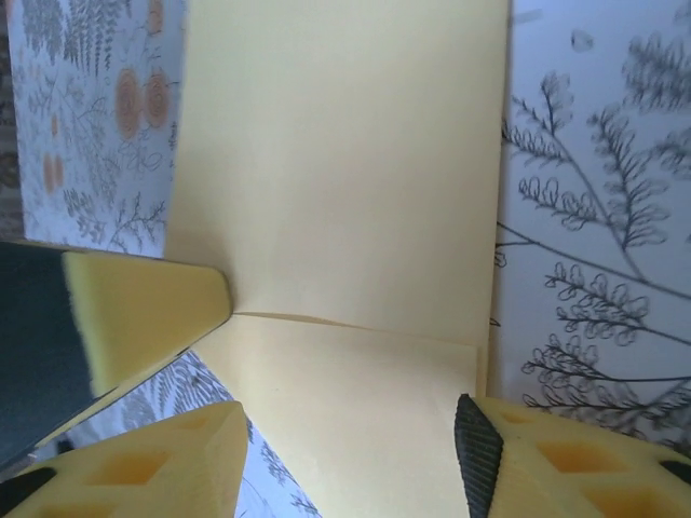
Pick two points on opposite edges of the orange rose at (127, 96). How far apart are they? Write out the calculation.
Physical span ~ 3.8 cm
Edge pixels: (127, 69), (127, 138)
Apparent span = 138 - 69 = 69 px
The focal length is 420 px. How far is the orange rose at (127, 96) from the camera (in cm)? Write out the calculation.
Depth = focal length * physical span / apparent span = 420 * 3.8 / 69 = 23.1 cm
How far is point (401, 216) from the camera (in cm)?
10.9
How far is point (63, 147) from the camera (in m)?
0.35
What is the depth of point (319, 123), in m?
0.12
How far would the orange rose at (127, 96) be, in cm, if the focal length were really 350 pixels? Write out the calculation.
Depth = focal length * physical span / apparent span = 350 * 3.8 / 69 = 19.3 cm
